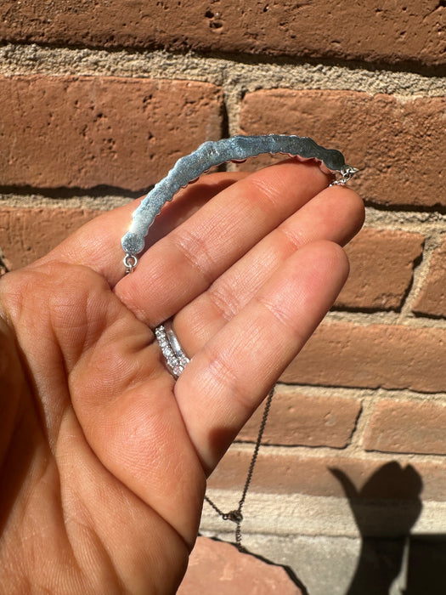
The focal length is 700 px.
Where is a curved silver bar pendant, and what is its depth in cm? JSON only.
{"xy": [218, 158], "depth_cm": 18.4}
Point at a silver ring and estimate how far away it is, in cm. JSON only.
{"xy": [171, 348], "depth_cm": 19.1}
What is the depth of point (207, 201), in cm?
19.3
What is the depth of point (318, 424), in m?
0.24
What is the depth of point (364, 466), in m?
0.26
